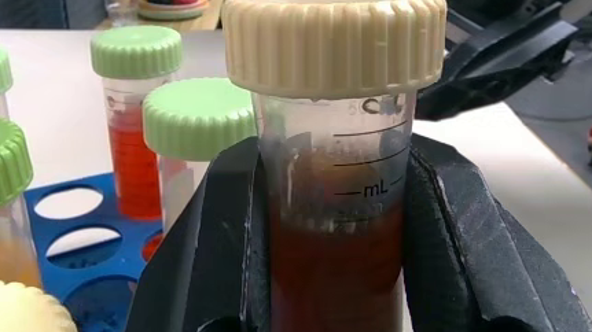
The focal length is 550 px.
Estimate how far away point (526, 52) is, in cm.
16.9
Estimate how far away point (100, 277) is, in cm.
19.3
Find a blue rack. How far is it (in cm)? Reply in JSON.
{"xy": [92, 279], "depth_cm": 19.2}
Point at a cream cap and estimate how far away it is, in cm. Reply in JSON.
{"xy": [317, 39], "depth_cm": 6.8}
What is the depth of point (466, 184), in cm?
7.5
